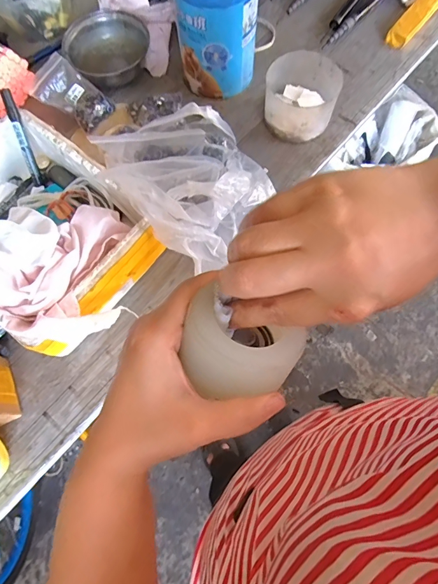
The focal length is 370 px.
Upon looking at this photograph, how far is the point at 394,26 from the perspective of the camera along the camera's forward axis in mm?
684

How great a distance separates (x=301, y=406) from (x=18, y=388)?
3.027ft

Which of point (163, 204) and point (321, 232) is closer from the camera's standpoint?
point (321, 232)

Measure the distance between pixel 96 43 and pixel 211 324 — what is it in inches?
27.41

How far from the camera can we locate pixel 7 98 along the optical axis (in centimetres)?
51.0

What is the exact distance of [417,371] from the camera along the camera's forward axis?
1258 millimetres

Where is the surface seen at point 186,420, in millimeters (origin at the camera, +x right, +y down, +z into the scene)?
(-17, 70, 202)

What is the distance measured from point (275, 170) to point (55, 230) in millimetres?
348

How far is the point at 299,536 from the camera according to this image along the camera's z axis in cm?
20.7

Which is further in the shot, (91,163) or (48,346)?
(91,163)

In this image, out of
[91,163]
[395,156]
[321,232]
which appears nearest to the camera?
[321,232]

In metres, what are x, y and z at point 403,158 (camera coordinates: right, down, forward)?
(0.540, -0.391, 1.093)

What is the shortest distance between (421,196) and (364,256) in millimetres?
47

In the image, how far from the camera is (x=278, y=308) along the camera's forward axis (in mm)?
188

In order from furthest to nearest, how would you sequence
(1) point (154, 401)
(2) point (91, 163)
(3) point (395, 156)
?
(3) point (395, 156)
(2) point (91, 163)
(1) point (154, 401)

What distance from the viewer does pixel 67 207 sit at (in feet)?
1.779

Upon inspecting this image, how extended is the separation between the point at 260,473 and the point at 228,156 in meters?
0.429

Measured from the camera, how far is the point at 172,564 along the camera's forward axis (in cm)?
108.7

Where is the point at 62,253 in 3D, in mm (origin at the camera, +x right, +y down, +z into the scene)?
(-190, -47, 454)

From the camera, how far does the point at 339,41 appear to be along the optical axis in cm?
67.7

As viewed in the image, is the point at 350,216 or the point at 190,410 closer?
the point at 350,216

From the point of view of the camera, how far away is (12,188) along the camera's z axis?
577 mm

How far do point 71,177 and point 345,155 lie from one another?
0.821 meters
